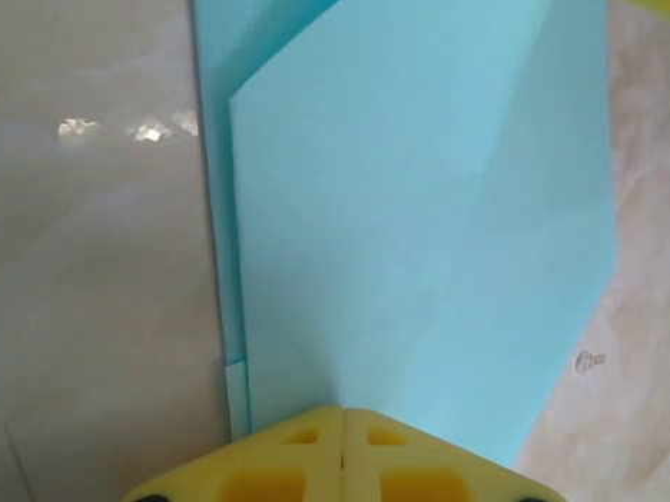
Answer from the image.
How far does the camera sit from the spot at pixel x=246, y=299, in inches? about 3 inches
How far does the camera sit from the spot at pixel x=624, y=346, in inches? about 6 inches
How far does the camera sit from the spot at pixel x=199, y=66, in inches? about 3 inches
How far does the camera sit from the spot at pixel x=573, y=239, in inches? about 5 inches
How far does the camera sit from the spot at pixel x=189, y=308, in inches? about 3 inches
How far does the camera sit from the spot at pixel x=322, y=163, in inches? about 3 inches
